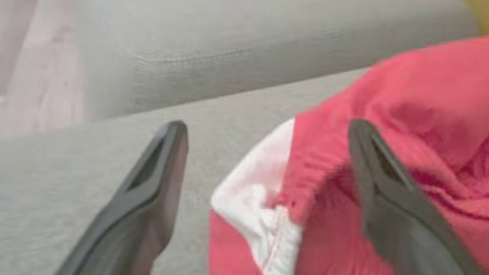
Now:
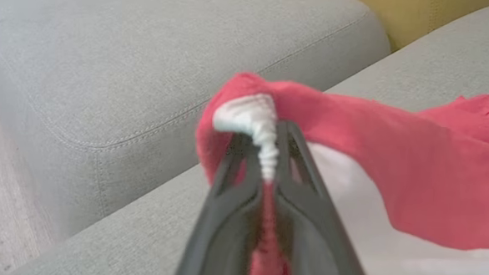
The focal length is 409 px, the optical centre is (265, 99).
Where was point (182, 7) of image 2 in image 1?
out of view
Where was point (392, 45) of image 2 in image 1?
hidden
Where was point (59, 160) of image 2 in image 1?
[108, 68]
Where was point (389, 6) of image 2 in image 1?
out of view
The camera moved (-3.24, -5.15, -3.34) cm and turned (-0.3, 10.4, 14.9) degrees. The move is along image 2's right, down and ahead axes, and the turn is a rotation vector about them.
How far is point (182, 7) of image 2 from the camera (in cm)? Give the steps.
Match in image 1: out of view, so can't triangulate
Depth by eye: about 69.9 cm
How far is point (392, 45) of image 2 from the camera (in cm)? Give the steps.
Match in image 1: hidden, so can't triangulate
Depth by eye: about 77.1 cm
